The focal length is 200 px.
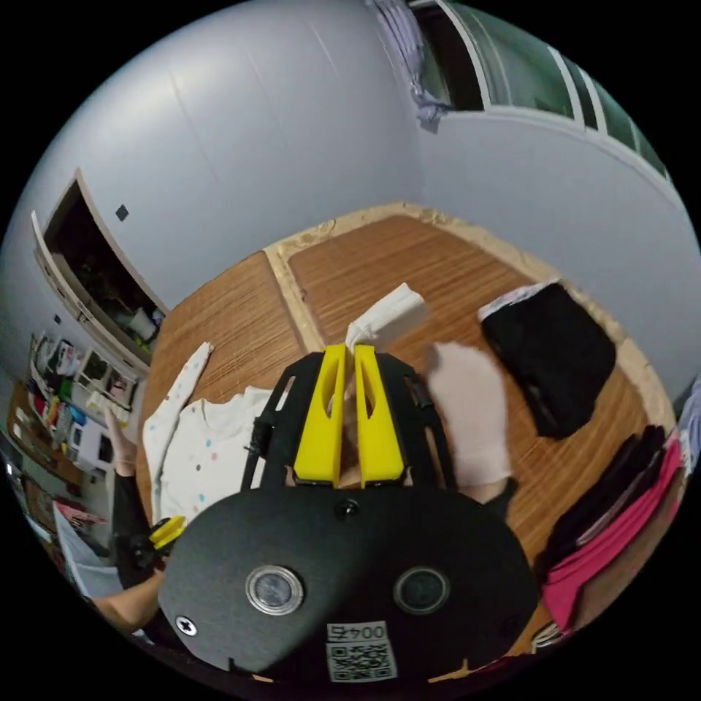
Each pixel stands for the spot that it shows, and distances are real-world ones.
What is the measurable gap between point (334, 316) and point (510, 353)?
1.456 feet

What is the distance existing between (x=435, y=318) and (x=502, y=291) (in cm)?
24.4

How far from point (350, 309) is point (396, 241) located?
41.6cm

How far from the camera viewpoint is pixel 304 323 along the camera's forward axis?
0.58 m

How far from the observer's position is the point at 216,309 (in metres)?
0.78

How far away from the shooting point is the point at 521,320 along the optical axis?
13.32 inches

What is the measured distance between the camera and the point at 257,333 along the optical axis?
0.61 m

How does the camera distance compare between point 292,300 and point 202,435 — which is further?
point 292,300

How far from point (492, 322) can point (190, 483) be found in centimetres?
77.4

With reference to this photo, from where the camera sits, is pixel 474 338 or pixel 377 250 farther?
pixel 377 250

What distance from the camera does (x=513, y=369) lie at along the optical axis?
0.35m

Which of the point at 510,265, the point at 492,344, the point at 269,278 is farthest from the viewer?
the point at 269,278

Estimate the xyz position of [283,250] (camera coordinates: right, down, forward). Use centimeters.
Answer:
(-35.9, -54.5, 93.6)

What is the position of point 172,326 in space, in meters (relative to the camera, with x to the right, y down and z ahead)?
(-0.987, -0.166, 0.853)

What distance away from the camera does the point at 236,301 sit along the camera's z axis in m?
0.76

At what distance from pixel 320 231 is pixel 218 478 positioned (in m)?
1.13

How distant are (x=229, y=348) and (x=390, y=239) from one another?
2.423 ft

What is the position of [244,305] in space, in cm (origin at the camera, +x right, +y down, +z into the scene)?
(-43.1, -20.1, 72.8)

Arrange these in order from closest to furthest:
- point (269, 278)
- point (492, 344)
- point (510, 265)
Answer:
point (492, 344) → point (510, 265) → point (269, 278)

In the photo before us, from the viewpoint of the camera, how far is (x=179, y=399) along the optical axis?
519mm

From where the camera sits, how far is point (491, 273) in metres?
0.53

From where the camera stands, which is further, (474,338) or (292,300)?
(292,300)

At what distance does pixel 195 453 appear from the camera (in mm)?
392
